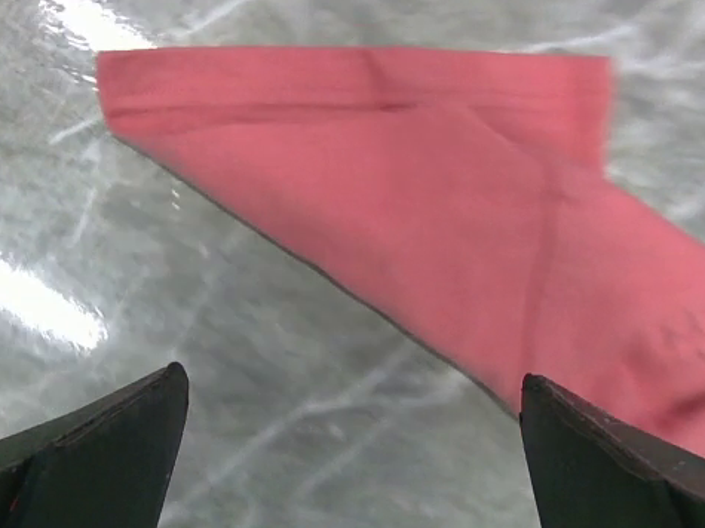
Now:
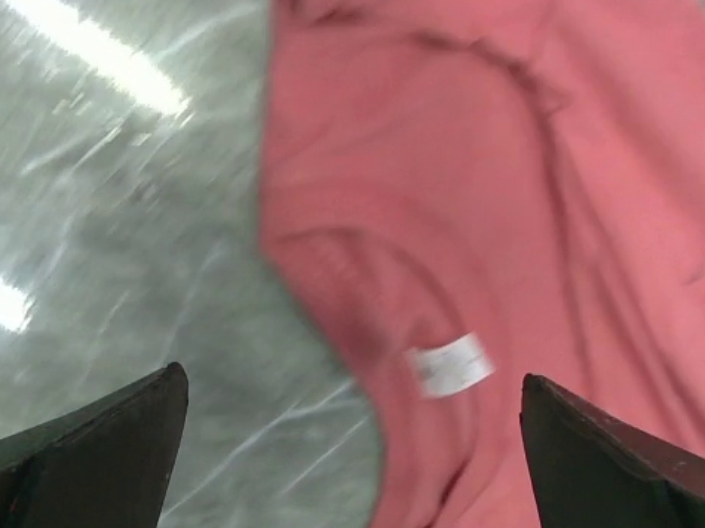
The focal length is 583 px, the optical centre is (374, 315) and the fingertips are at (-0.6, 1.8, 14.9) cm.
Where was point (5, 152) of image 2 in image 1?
[34, 122]
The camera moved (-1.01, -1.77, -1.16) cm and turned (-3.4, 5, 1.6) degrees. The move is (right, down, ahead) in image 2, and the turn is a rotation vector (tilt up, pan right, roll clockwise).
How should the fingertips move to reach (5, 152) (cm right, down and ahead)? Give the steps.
In image 1: (34, 122)
Lens distortion: small
Corrected for the turn = (34, 122) rotated by (3.4, -5, -1.6) degrees = (-53, 81)
Shift in y = 81 - 152 = -71 px
Pixels from centre = 81 - 315 = -234 px
Depth = (focal length * move down - pixels from centre * move ahead) / shift = (583 * (-1.77) - (-234) * (-1.16)) / (-71) = (-1031.91 - 271.44) / (-71) = -1303.35 / (-71) = 18.4 cm
Right of the camera ≈ -11.9 cm
Down from the camera ≈ -5.2 cm
From the fingertips = (right, down, depth) - fingertips = (-11.9, -5.2, 18.4) - (-0.6, 1.8, 14.9) = (-11.3, -7.0, 3.5) cm
If I closed now, would that point be between the fingertips? no
